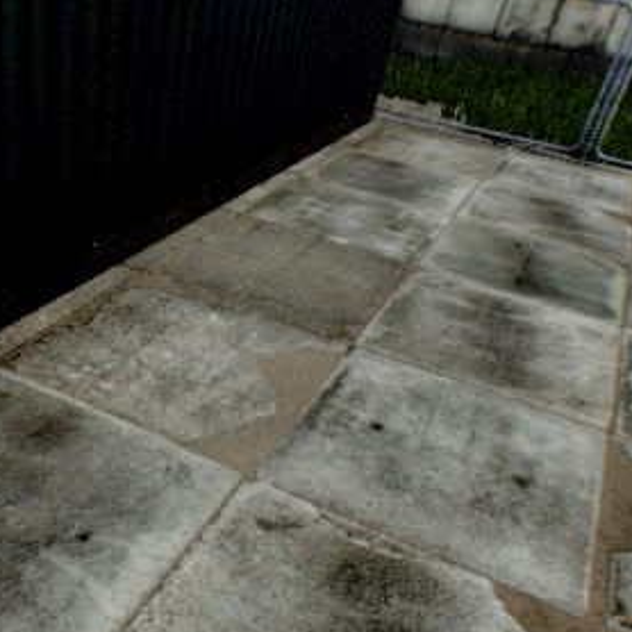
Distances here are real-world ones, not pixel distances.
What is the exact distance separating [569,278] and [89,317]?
5.09 metres

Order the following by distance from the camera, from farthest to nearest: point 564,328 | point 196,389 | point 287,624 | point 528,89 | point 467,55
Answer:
point 467,55 > point 528,89 > point 564,328 > point 196,389 > point 287,624

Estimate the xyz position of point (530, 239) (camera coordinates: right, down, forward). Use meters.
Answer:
(2.32, -0.76, 9.20)

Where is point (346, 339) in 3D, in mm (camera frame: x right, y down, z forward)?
(204, 227, 6041)

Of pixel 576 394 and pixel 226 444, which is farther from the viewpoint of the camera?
pixel 576 394

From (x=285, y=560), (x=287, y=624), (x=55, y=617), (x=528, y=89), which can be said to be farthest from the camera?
(x=528, y=89)

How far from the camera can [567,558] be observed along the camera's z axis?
4228 mm

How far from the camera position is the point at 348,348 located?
19.4ft

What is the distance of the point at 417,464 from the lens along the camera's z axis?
15.4 ft

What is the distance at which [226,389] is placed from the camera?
16.4 feet

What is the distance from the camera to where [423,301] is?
277 inches

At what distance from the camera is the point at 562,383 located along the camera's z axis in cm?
613

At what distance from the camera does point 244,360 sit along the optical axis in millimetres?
5410

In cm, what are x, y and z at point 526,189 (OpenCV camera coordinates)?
(271, -159, 1114)

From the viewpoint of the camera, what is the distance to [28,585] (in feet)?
10.1

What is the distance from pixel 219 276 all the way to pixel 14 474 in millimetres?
3246

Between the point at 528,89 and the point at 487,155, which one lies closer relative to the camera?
the point at 487,155

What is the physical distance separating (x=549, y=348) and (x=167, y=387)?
341cm

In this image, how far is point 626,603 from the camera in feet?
13.1

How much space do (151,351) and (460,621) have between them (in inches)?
111

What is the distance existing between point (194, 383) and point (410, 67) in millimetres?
14859

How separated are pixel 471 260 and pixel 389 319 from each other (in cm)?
202
